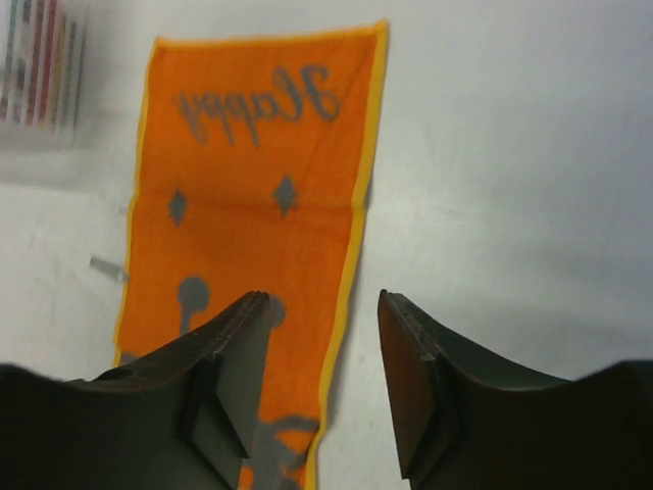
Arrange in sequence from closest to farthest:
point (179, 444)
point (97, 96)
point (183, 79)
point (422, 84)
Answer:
point (179, 444), point (422, 84), point (183, 79), point (97, 96)

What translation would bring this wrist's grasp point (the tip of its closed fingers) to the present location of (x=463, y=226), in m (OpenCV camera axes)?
(0.105, -0.032, 0.144)

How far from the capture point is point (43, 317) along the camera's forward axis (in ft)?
1.557

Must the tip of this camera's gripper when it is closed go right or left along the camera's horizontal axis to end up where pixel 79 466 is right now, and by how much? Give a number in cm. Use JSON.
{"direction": "left", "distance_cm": 2.3}

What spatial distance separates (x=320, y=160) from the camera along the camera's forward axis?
1.104 ft

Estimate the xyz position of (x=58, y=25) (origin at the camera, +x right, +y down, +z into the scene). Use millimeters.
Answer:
(-268, -220, 401)

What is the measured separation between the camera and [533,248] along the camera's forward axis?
27.5cm

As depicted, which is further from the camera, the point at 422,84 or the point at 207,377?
the point at 422,84

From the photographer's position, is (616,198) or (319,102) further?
(319,102)

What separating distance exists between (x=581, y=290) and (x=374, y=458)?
0.651 feet

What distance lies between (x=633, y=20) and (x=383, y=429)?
0.331 meters

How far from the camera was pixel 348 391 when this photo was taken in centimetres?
32.6

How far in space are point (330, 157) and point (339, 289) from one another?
10.9cm

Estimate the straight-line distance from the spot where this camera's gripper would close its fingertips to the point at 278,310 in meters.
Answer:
0.206

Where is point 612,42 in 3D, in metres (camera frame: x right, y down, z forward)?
(0.187, -0.131, 0.258)

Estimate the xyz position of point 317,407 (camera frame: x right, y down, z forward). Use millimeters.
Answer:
(-5, 137, 334)

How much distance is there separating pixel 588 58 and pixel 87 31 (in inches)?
19.15

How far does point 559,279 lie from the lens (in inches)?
10.59

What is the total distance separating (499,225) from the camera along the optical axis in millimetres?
284

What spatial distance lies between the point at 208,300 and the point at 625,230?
333mm

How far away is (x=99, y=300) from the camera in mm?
438

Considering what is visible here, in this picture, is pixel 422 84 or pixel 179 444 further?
pixel 422 84

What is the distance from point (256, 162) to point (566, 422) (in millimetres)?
344

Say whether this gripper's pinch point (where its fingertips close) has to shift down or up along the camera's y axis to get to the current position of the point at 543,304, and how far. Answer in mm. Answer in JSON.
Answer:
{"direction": "down", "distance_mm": 23}

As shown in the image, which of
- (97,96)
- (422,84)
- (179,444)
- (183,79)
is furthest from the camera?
(97,96)

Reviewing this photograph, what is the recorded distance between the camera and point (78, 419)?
41mm

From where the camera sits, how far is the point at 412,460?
9.3cm
